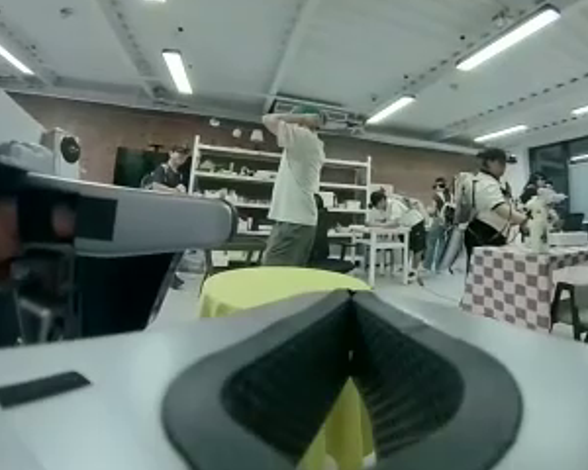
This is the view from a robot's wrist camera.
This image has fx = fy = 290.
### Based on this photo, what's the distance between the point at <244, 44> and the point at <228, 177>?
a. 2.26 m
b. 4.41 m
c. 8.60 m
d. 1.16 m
a

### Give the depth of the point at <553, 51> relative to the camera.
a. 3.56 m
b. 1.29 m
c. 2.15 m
c

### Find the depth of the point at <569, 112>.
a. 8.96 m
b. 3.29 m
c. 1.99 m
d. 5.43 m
b

